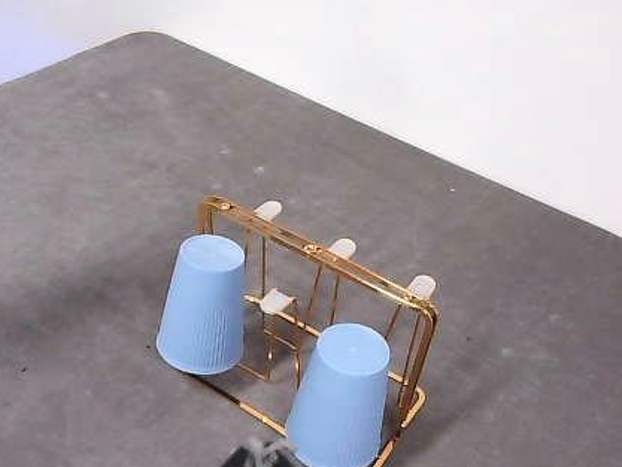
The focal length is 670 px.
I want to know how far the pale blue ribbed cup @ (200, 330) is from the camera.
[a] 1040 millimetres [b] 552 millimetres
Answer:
[b]
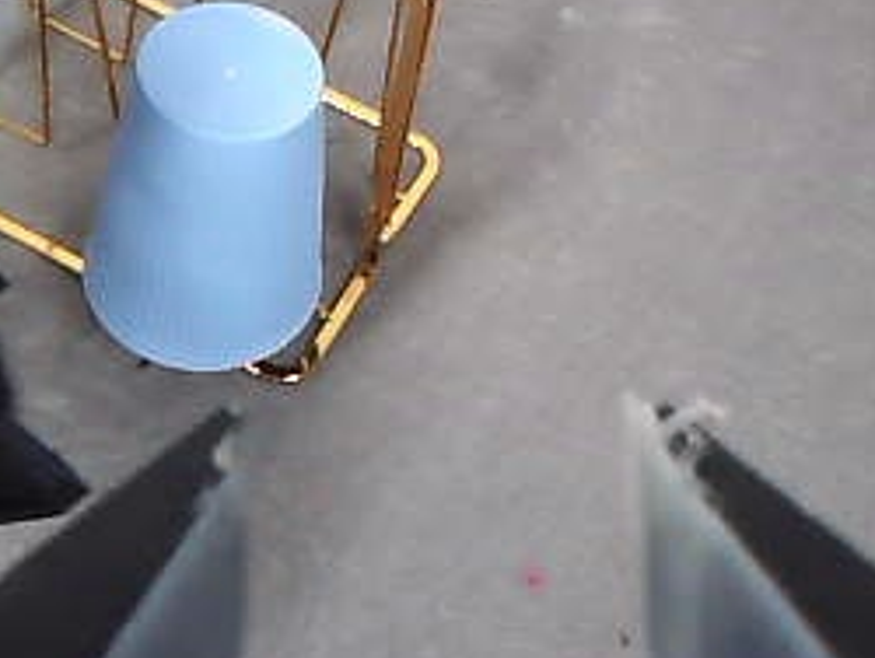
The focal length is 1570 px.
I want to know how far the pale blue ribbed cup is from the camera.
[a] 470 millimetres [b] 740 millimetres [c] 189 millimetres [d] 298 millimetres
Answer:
[a]
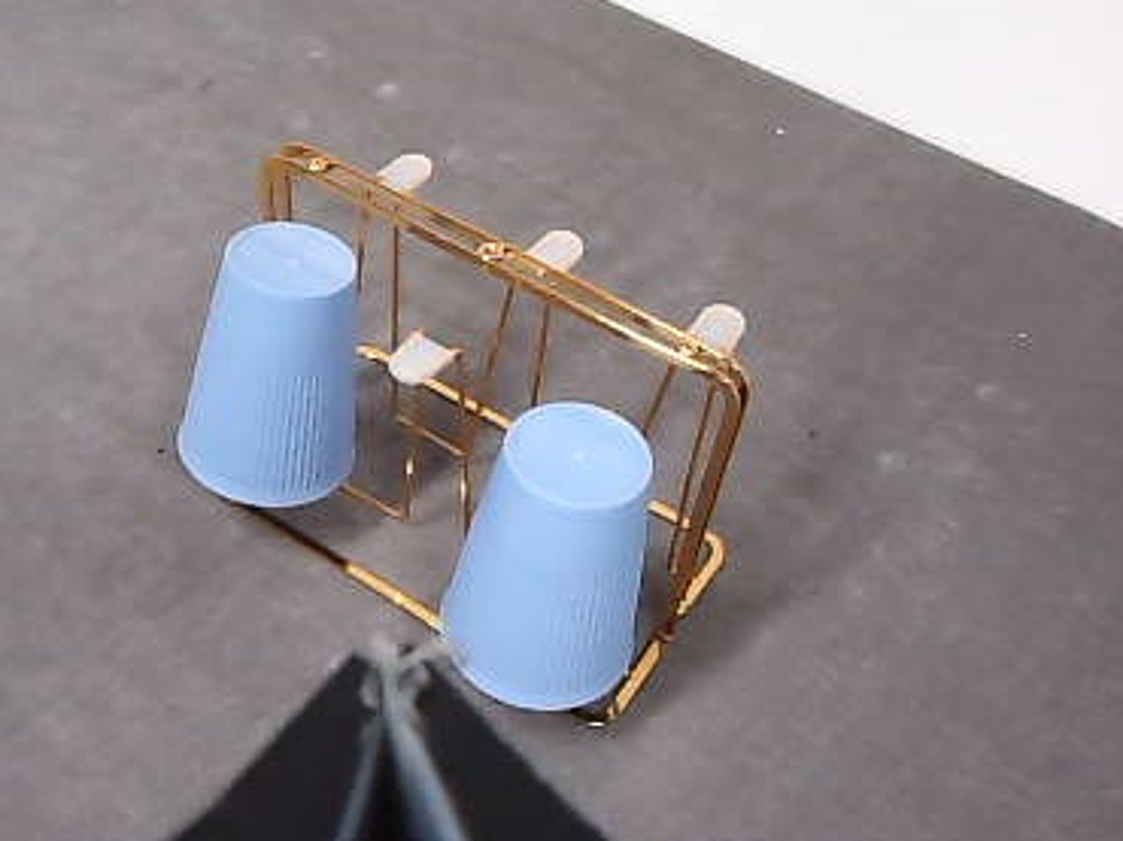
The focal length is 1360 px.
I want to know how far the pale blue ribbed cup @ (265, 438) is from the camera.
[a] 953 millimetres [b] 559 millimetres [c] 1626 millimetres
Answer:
[b]
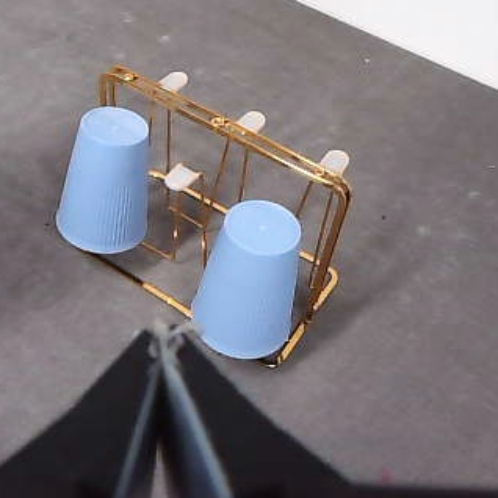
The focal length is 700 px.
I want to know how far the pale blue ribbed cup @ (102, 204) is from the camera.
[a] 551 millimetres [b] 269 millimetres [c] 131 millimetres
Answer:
[a]
